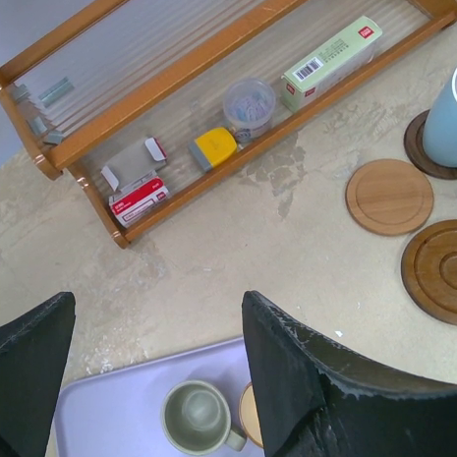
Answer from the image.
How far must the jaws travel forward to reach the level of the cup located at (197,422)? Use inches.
1.7 in
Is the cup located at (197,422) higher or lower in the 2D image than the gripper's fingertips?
lower
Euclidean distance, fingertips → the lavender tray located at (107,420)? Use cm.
33.9 cm
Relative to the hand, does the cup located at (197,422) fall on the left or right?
right
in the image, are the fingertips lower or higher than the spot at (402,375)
higher
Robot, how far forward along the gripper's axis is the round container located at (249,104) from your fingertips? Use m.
0.345 m
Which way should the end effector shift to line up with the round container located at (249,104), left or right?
right
